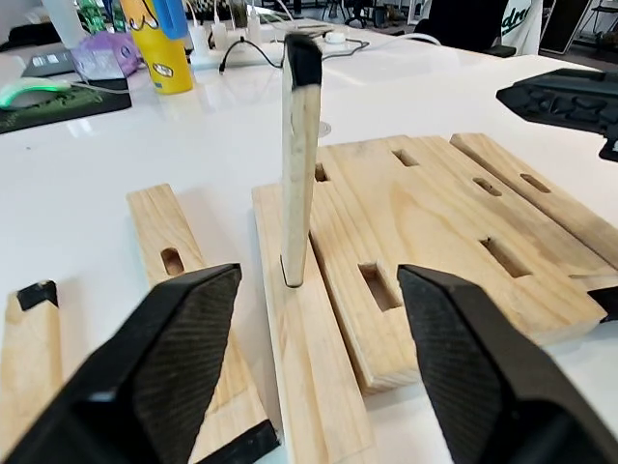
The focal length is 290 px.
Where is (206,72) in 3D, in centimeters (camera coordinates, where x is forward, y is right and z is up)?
(64.3, -23.9, 39.6)

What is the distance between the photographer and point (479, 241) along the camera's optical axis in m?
0.193

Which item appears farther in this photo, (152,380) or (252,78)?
(252,78)

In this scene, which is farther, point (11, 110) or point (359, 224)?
point (11, 110)

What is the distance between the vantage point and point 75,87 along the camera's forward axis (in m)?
0.590

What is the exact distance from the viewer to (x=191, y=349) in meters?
0.069

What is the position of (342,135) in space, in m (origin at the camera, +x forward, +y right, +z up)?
(0.373, 0.034, 0.150)

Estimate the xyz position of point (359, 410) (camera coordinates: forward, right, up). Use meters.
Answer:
(0.125, 0.019, -0.067)

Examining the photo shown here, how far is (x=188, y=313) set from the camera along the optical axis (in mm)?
67

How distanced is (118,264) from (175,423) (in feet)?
0.654

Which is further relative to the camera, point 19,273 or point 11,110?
point 11,110

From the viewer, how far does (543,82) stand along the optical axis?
21.4cm

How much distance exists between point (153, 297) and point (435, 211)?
0.654 ft

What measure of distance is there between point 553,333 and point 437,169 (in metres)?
0.161

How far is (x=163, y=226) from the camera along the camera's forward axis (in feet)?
0.717

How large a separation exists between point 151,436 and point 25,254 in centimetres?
26.9

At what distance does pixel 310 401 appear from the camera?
12.9cm

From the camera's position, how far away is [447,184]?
0.797 ft

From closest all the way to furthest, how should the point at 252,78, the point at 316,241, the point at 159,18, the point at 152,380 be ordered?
the point at 152,380
the point at 316,241
the point at 159,18
the point at 252,78

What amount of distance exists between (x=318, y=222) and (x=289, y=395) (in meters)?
0.118

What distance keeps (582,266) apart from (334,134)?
0.290 meters

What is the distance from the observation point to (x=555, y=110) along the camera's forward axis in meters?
0.215

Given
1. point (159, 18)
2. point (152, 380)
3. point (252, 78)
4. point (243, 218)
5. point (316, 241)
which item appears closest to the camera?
point (152, 380)
